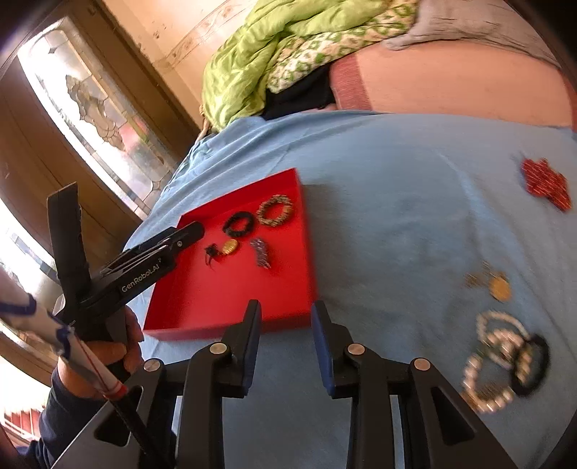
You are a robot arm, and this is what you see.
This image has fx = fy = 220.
> Is pixel x=269, y=249 or pixel x=203, y=365 the nearer one?
Pixel x=203, y=365.
> Tell me which of pixel x=358, y=285 and pixel x=396, y=351 sits nearer to the lens.
Pixel x=396, y=351.
> Am I right that pixel x=340, y=156 is closer to the camera than pixel x=283, y=391, or not? True or false?
False.
> How far do you reckon pixel x=340, y=156 is from pixel x=396, y=351, in inches?
About 12.8 in.
> Quick one: depth of pixel x=192, y=178, in inches?
About 22.7 in.
> How far is it from pixel x=283, y=391 over to pixel x=192, y=178, in inches?
About 23.2 in.
> Please compute the straight-line distance between pixel x=358, y=285 and pixel x=203, y=365. Report lengths in inches.
About 6.9 in.
